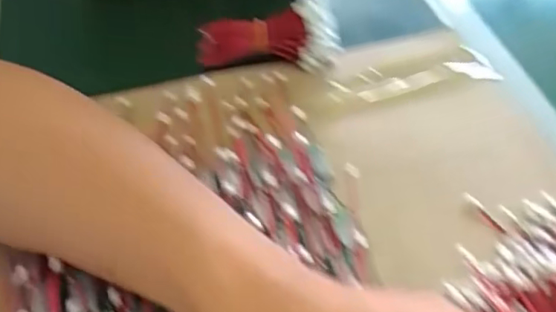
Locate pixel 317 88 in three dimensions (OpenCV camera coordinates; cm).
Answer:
(3.1, -5.5, 44.2)

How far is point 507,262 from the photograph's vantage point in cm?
34.6

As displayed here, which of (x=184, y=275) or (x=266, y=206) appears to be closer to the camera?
(x=184, y=275)

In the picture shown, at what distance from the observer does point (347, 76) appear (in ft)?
1.49

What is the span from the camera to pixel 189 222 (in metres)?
0.27

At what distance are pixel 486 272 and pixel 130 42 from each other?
1.247 feet

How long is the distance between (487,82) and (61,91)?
334mm

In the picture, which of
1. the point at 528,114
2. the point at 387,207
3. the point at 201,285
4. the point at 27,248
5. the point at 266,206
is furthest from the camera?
the point at 528,114

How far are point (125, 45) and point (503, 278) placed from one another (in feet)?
1.29

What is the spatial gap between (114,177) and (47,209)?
0.05 metres

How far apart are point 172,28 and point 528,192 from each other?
1.092ft

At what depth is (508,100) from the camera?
44.7 centimetres

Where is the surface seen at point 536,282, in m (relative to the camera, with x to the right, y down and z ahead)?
(0.149, 0.072, 0.329)

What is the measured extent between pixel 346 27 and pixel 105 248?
0.35 meters

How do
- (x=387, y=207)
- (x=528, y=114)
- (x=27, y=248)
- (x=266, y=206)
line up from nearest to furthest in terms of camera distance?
(x=27, y=248)
(x=266, y=206)
(x=387, y=207)
(x=528, y=114)

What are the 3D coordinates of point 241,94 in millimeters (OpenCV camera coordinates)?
(-28, -48, 420)

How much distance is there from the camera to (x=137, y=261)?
10.63 inches

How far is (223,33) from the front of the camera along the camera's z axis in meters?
0.44

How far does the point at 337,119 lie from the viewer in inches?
16.72

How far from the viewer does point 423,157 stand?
0.41 m

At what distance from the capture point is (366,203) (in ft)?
1.29

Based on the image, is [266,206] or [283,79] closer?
[266,206]

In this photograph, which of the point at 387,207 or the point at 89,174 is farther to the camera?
the point at 387,207
